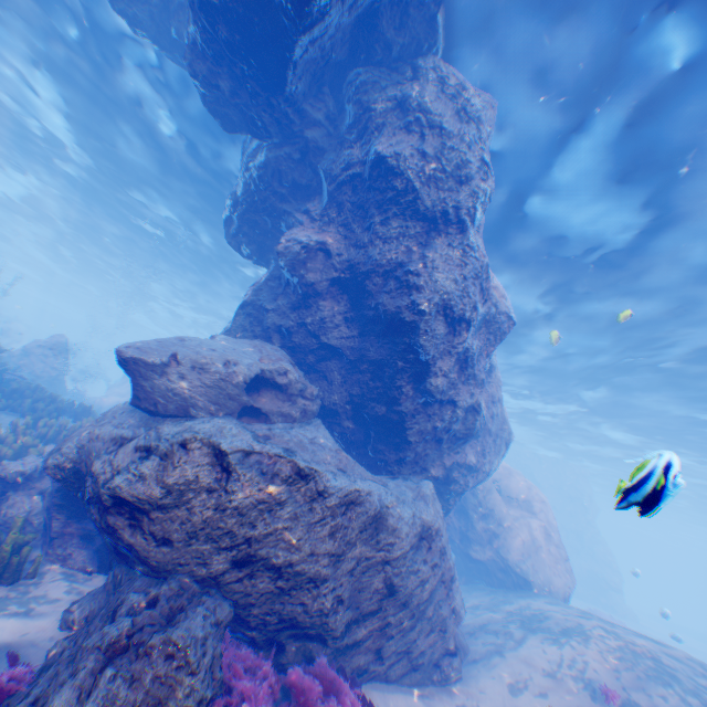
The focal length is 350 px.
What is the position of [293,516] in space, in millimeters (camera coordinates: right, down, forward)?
(-874, 2364, 5129)

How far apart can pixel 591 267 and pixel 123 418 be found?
14742 millimetres

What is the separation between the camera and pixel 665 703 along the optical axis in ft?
22.0

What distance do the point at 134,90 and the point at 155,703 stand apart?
16.5 m

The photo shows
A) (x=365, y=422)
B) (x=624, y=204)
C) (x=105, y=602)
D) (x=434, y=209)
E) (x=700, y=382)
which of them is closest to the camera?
(x=105, y=602)

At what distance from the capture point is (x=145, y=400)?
6.64 meters

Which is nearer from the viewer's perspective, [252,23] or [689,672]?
[252,23]

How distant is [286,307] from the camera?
350 inches

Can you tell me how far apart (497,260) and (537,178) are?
3.98 m

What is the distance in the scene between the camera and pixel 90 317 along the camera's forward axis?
6662 cm

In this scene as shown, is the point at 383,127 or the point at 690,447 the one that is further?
the point at 690,447

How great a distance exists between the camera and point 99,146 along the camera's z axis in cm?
1606

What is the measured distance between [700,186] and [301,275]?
10.3 meters

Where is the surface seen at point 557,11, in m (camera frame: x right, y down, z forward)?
(3.98, -6.67, 6.89)

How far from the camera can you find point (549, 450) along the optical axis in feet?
127

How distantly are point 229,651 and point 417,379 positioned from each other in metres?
5.64

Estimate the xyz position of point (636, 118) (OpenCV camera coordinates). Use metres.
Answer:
(6.46, -5.35, 8.05)

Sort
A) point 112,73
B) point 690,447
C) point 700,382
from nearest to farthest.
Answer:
point 112,73 → point 700,382 → point 690,447

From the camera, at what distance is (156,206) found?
19.3 m

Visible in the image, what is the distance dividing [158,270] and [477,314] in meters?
28.3

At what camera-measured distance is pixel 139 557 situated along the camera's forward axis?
471 centimetres

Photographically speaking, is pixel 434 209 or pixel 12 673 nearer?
pixel 12 673

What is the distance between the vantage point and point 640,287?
12.7 m
